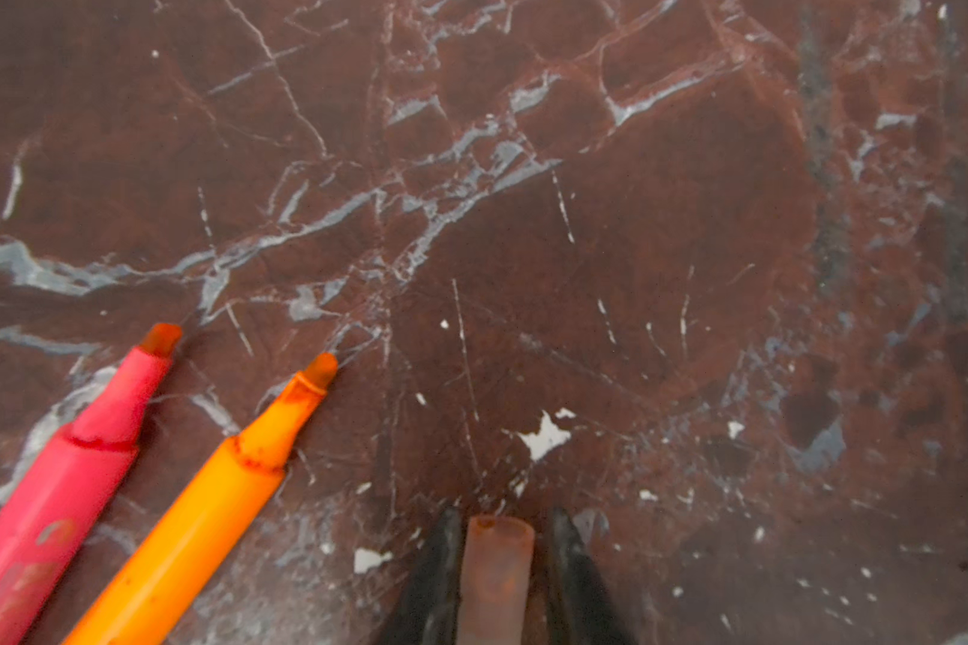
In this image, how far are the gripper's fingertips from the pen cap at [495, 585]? ~1.2 centimetres
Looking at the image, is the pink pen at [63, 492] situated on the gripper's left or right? left
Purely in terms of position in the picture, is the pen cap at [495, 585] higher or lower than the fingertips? lower
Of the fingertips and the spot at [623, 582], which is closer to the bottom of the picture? the spot at [623, 582]
